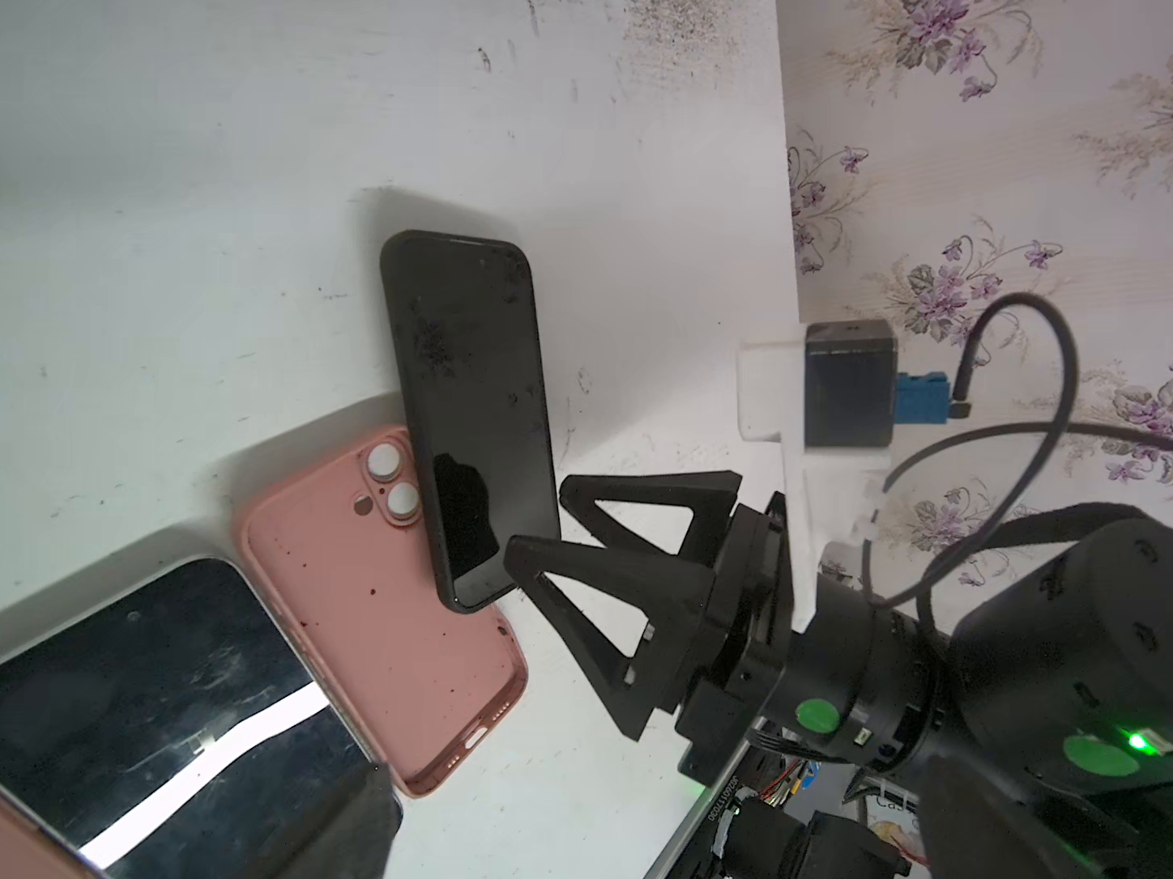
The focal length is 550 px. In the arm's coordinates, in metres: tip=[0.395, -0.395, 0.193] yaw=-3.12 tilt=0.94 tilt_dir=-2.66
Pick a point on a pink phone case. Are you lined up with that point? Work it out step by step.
Pink phone case: pixel (421, 669)
Going straight down, the gripper lands at: (299, 590)
Offset right in the picture ≈ 0.047 m
Offset up in the picture ≈ -0.047 m
Picture right, in the arm's axes = (cos(yaw), sin(yaw)) = (cos(-3.12), sin(-3.12)) = (-1.000, -0.022)
Picture up, in the arm's axes = (-sin(yaw), cos(yaw)) = (0.022, -1.000)
Move = offset right * picture right + offset up * picture up = 0.047 * (-1.000, -0.022) + (-0.047) * (0.022, -1.000) = (-0.048, 0.046) m
Goal = tip + move = (0.395, -0.395) + (-0.048, 0.046) = (0.347, -0.349) m
Length of the move = sqrt((-0.048)^2 + 0.046^2) = 0.066 m
Lined up (within 0.02 m)? 0.066 >= 0.02, so no
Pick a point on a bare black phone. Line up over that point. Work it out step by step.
Bare black phone: pixel (458, 281)
Going straight down, the gripper lands at: (299, 590)
Offset right in the picture ≈ 0.066 m
Offset up in the picture ≈ 0.117 m
Picture right, in the arm's axes = (cos(yaw), sin(yaw)) = (cos(-3.12), sin(-3.12)) = (-1.000, -0.022)
Picture up, in the arm's axes = (-sin(yaw), cos(yaw)) = (0.022, -1.000)
Move = offset right * picture right + offset up * picture up = 0.066 * (-1.000, -0.022) + 0.117 * (0.022, -1.000) = (-0.063, -0.118) m
Goal = tip + move = (0.395, -0.395) + (-0.063, -0.118) = (0.332, -0.513) m
Length of the move = sqrt((-0.063)^2 + (-0.118)^2) = 0.134 m
Lined up before moving (within 0.02 m)? 0.134 >= 0.02, so no
